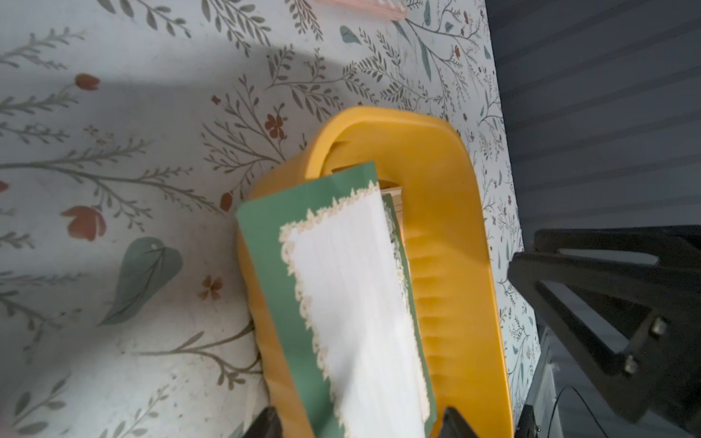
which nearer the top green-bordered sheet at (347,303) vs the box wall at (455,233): top green-bordered sheet
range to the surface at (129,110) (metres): 0.126
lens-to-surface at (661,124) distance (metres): 0.474
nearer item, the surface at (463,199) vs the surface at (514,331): surface at (463,199)
